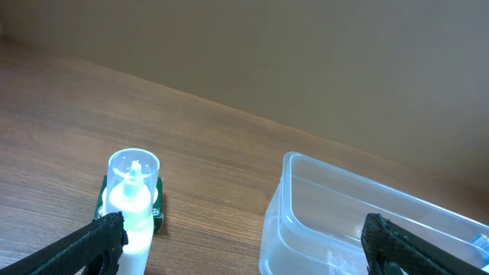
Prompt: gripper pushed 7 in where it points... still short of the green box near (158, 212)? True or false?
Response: False.

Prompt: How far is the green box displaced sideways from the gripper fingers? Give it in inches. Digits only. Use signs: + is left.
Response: 4

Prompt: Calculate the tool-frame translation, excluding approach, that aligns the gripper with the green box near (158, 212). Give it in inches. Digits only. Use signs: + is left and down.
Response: [4, 5]

